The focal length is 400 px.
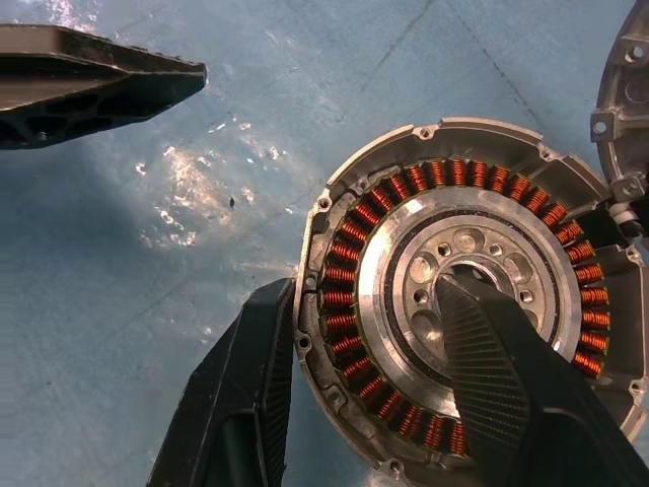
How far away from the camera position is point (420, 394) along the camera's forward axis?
103 mm

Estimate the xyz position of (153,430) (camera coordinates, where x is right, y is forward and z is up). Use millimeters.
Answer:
(-51, 122, -57)

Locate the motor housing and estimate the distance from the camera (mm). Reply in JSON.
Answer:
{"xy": [406, 268], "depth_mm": 108}

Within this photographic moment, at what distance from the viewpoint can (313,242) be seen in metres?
0.114

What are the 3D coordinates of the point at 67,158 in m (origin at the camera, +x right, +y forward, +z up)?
(-0.091, 0.144, 0.031)

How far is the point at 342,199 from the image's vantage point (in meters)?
0.119

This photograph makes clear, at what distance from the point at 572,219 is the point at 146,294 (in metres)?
0.134

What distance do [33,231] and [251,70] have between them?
0.098m

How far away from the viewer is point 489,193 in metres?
0.114

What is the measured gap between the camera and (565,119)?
0.148 m

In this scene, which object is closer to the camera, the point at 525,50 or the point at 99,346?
the point at 99,346

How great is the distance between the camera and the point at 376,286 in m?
0.108

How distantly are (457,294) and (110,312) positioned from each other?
0.357 feet

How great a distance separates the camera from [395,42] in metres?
0.158

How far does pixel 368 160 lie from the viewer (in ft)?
0.384

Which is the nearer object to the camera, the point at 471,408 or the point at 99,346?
the point at 471,408

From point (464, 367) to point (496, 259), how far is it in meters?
0.036
